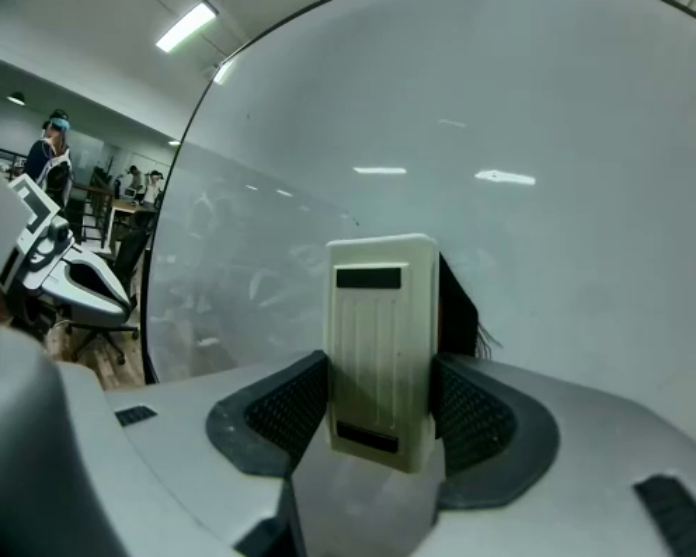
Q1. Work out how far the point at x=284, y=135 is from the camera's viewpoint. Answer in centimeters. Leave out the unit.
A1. 18.6

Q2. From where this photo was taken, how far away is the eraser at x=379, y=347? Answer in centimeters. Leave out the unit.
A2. 9.1

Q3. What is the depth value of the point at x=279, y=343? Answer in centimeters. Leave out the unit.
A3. 17.6

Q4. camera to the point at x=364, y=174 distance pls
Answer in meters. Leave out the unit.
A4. 0.135

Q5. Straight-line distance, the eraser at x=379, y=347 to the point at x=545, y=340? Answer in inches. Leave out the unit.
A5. 3.3

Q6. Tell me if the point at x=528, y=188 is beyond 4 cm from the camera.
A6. Yes.

